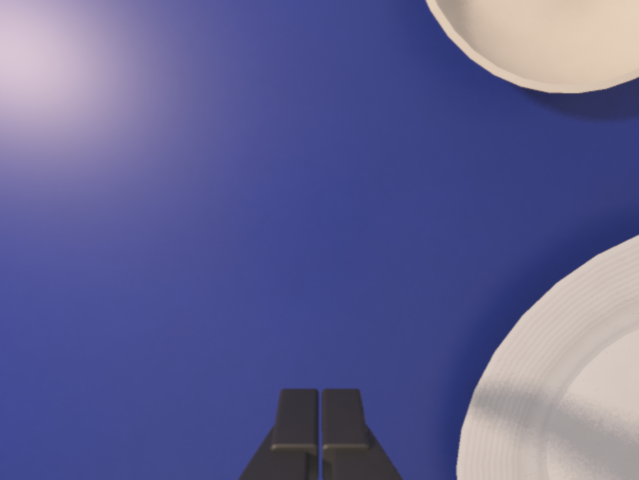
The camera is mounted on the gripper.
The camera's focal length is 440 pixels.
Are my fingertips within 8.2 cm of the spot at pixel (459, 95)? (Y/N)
N
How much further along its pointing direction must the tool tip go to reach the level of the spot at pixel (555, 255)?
9.5 cm
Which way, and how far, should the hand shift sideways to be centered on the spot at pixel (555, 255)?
right by 11.5 cm
